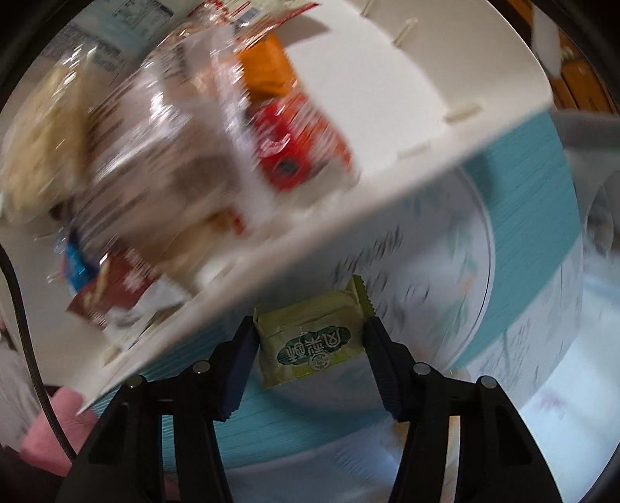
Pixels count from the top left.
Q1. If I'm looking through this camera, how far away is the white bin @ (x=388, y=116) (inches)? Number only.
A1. 4

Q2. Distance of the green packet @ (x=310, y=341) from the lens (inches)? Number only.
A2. 4

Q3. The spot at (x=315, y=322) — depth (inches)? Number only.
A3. 4

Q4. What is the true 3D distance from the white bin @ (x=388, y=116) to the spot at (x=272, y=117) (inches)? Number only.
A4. 2

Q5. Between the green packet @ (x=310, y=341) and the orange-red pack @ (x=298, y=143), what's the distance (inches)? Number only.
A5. 3

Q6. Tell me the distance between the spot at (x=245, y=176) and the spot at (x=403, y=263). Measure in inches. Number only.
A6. 3

